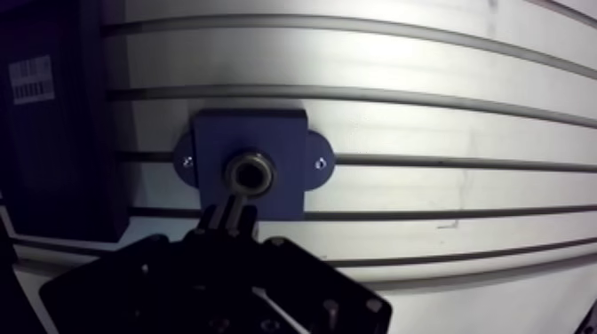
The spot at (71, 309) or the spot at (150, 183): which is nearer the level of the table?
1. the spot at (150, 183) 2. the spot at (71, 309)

1.

